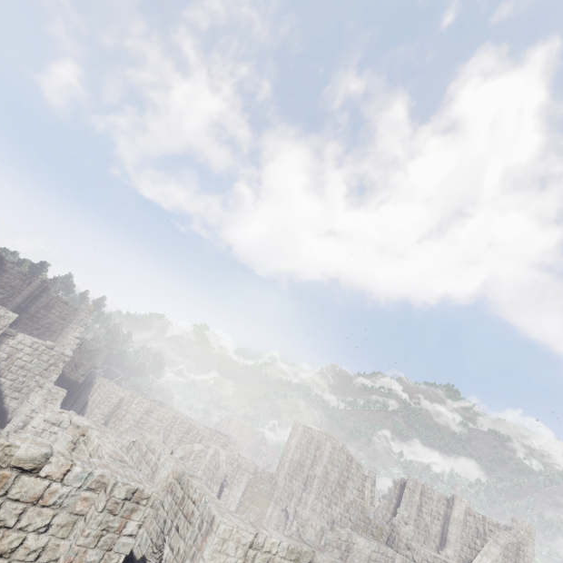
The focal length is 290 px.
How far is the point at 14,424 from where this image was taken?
16674mm

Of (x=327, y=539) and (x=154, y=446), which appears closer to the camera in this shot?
(x=154, y=446)

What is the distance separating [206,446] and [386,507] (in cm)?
2140

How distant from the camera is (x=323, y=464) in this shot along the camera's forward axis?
2983 centimetres

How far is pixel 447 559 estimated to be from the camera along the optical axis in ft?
64.2

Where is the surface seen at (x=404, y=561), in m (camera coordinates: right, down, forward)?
(8.94, 20.40, 21.09)

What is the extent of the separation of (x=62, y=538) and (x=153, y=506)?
6.50 metres

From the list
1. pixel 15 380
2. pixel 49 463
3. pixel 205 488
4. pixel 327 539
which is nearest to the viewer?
pixel 49 463

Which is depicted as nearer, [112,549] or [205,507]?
[112,549]

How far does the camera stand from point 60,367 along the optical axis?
73.6ft

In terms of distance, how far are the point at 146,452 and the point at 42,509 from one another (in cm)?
1039

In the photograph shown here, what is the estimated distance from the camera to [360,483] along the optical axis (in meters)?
26.6

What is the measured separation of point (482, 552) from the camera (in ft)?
67.1

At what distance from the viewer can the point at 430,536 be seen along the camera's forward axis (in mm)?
28167

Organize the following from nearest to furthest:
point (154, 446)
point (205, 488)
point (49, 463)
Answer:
1. point (49, 463)
2. point (205, 488)
3. point (154, 446)

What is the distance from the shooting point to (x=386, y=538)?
22570 mm

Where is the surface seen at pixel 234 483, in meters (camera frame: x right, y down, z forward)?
(-4.73, 20.41, 29.21)

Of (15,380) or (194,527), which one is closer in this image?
(194,527)

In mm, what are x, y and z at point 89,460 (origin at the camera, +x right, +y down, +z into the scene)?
(-4891, 4572, 7357)

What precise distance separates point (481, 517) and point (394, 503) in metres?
8.44

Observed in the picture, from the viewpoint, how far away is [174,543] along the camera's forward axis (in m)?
10.1

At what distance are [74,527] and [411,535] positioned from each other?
25.5 metres

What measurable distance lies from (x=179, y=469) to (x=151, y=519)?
196 centimetres
